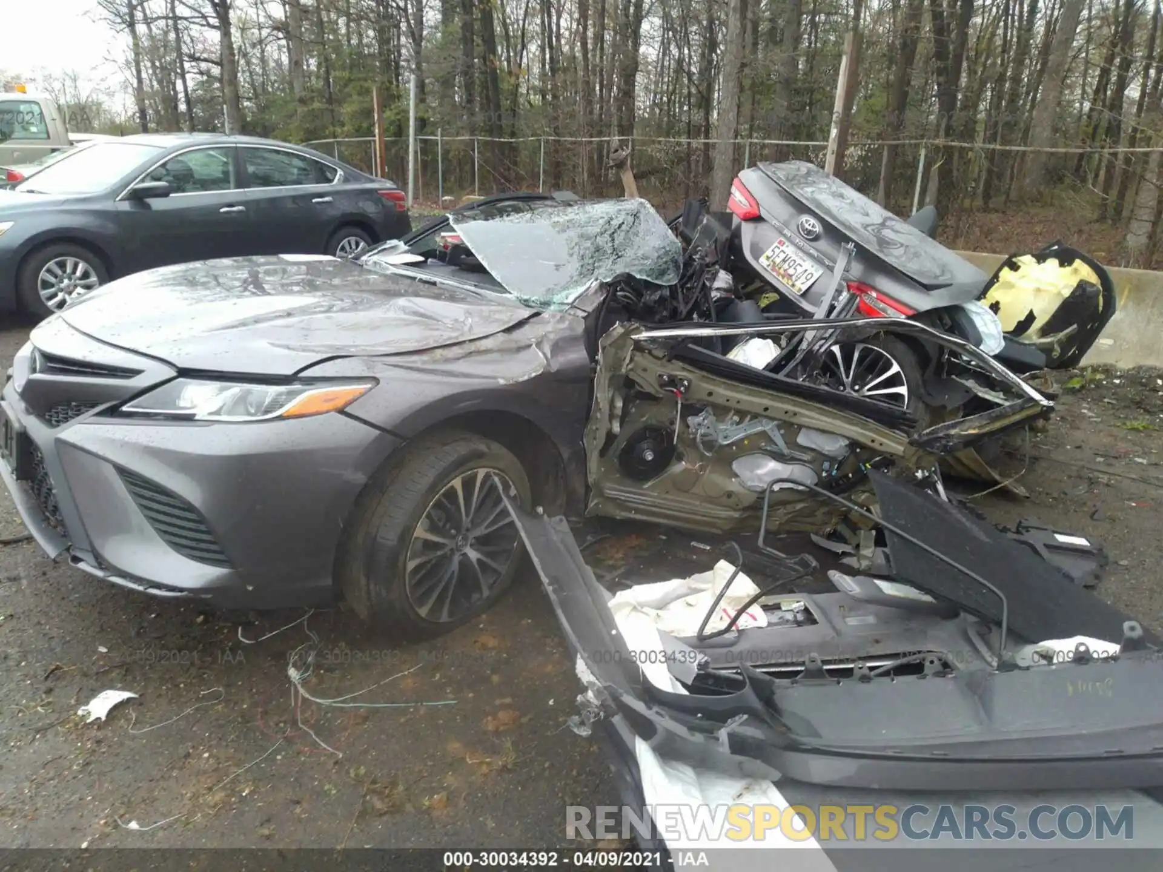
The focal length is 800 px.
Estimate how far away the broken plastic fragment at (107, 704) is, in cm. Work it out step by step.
Opposite edges: (84, 721), (127, 691)
Real size ~ 16.5 cm
Size in pixels = sqrt((127 - 84)**2 + (721 - 691)**2) = 52 px
Distance = focal length * real size / size in pixels = 800 * 16.5 / 52 = 253.8 cm
